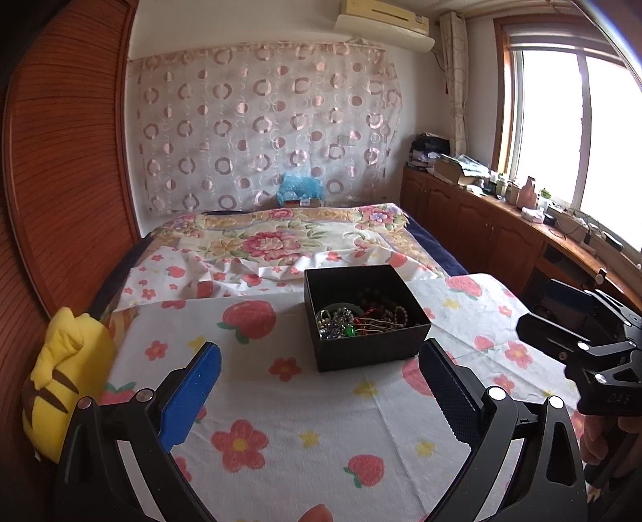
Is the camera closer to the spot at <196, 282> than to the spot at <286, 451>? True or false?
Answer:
false
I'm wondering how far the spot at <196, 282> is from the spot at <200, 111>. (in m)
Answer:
1.580 m
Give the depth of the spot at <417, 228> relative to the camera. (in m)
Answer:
1.310 m
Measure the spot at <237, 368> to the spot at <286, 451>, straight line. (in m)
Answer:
0.114 m
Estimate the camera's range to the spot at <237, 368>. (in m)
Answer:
0.258 m
